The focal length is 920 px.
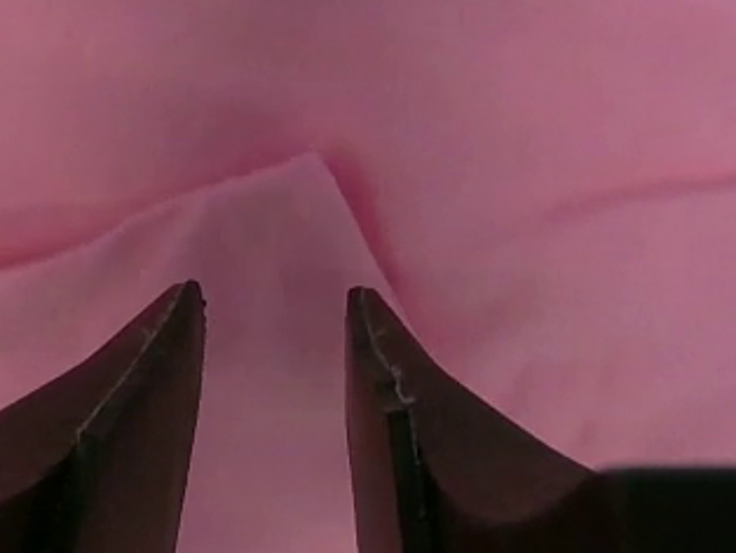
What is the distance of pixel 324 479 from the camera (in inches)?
7.52

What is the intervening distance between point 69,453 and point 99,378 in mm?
22

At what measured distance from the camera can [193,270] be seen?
0.573ft

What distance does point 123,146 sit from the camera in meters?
0.172

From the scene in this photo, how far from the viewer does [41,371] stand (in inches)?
7.21

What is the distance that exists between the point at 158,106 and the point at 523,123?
2.69 inches

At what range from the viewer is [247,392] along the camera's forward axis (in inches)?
7.27

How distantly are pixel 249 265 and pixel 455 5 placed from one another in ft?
0.202

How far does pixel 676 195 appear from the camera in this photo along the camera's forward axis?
177mm

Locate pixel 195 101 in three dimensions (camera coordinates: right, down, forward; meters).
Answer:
(-0.032, -0.033, 0.169)

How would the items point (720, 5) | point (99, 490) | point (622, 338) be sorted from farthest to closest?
point (622, 338) > point (720, 5) > point (99, 490)

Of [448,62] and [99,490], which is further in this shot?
[448,62]

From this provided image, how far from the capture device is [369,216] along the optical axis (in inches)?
6.91

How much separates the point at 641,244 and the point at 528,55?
0.143ft

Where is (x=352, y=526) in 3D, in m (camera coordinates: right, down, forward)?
(-0.003, 0.051, 0.195)

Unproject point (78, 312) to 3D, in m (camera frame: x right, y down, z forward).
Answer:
(-0.057, 0.007, 0.179)

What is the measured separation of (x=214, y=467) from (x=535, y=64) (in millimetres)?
102

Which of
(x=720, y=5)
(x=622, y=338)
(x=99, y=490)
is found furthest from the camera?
(x=622, y=338)

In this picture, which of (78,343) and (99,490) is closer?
(99,490)

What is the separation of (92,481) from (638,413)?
14.1cm

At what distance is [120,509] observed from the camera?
0.089 meters

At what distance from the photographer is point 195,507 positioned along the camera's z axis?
18.9 centimetres

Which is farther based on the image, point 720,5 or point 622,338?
point 622,338
